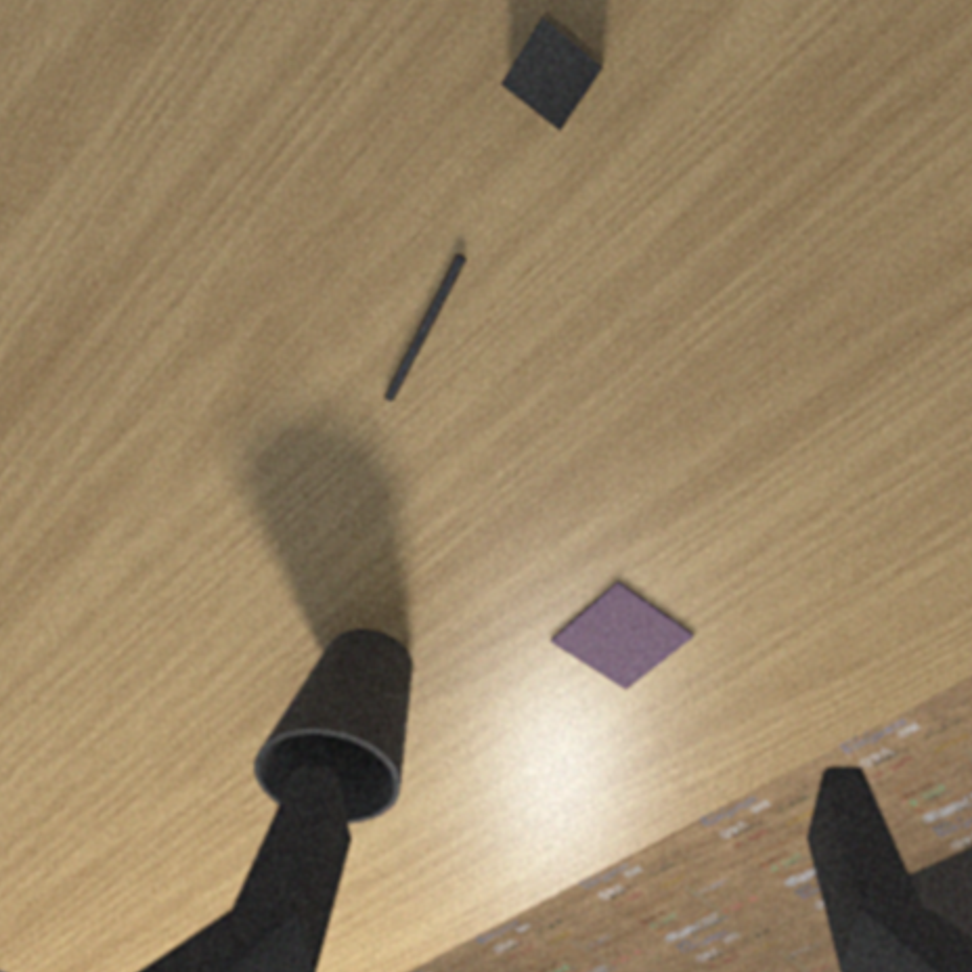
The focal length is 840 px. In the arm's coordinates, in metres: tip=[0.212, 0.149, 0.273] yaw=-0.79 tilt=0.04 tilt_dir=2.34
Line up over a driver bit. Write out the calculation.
Driver bit: pixel (426, 327)
Where the gripper would land: (608, 254)
Gap right in the picture ≈ -0.082 m
Gap up in the picture ≈ -0.033 m
Picture right, in the arm's axes = (cos(yaw), sin(yaw)) = (cos(-0.79), sin(-0.79)) = (0.704, -0.710)
Picture up, in the arm's axes = (-sin(yaw), cos(yaw)) = (0.710, 0.704)
Move = gap right · picture right + gap up · picture up = -0.082 · (0.704, -0.710) + (-0.033) · (0.710, 0.704) = (-0.081, 0.035) m
Goal = tip + move = (0.212, 0.149) + (-0.081, 0.035) = (0.131, 0.184) m
Length of the move = √((-0.081)² + 0.035²) = 0.088 m
Lined up already (within 0.02 m)? 0.088 ≥ 0.02, so no
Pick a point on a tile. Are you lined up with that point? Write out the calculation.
Tile: pixel (621, 635)
Where the gripper would land: (608, 254)
Gap right in the picture ≈ 0.012 m
Gap up in the picture ≈ -0.218 m
Picture right, in the arm's axes = (cos(yaw), sin(yaw)) = (cos(-0.79), sin(-0.79)) = (0.704, -0.710)
Picture up, in the arm's axes = (-sin(yaw), cos(yaw)) = (0.710, 0.704)
Move = gap right · picture right + gap up · picture up = 0.012 · (0.704, -0.710) + (-0.218) · (0.710, 0.704) = (-0.146, -0.162) m
Goal = tip + move = (0.212, 0.149) + (-0.146, -0.162) = (0.066, -0.013) m
Length of the move = √((-0.146)² + (-0.162)²) = 0.218 m
Lined up (within 0.02 m)? 0.218 ≥ 0.02, so no
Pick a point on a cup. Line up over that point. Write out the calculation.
Cup: pixel (355, 709)
Where the gripper would land: (608, 254)
Gap right in the picture ≈ -0.124 m
Gap up in the picture ≈ -0.215 m
Picture right, in the arm's axes = (cos(yaw), sin(yaw)) = (cos(-0.79), sin(-0.79)) = (0.704, -0.710)
Picture up, in the arm's axes = (-sin(yaw), cos(yaw)) = (0.710, 0.704)
Move = gap right · picture right + gap up · picture up = -0.124 · (0.704, -0.710) + (-0.215) · (0.710, 0.704) = (-0.240, -0.063) m
Goal = tip + move = (0.212, 0.149) + (-0.240, -0.063) = (-0.028, 0.086) m
Length of the move = √((-0.240)² + (-0.063)²) = 0.248 m
Lined up already (within 0.02 m)? 0.248 ≥ 0.02, so no
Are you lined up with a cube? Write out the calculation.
Cube: pixel (554, 72)
Where the gripper would land: (608, 254)
Gap right in the picture ≈ -0.021 m
Gap up in the picture ≈ 0.074 m
Picture right, in the arm's axes = (cos(yaw), sin(yaw)) = (cos(-0.79), sin(-0.79)) = (0.704, -0.710)
Picture up, in the arm's axes = (-sin(yaw), cos(yaw)) = (0.710, 0.704)
Move = gap right · picture right + gap up · picture up = -0.021 · (0.704, -0.710) + 0.074 · (0.710, 0.704) = (0.038, 0.067) m
Goal = tip + move = (0.212, 0.149) + (0.038, 0.067) = (0.250, 0.216) m
Length of the move = √(0.038² + 0.067²) = 0.077 m
Lined up (within 0.02 m)? 0.077 ≥ 0.02, so no
